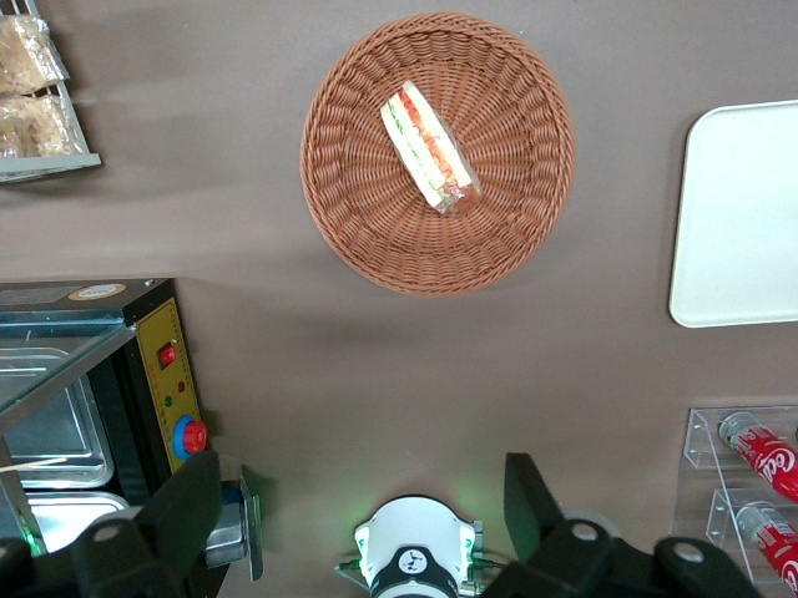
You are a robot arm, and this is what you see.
- the round reddish-brown basket real width (mm): 286
